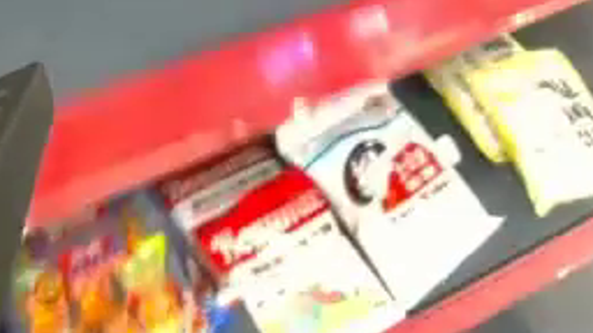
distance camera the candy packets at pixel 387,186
Approximately 737 millimeters
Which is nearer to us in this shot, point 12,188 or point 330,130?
Point 12,188
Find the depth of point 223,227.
Approximately 708 millimeters
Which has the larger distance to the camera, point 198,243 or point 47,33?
Point 198,243
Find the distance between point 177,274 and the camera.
Approximately 690 millimeters
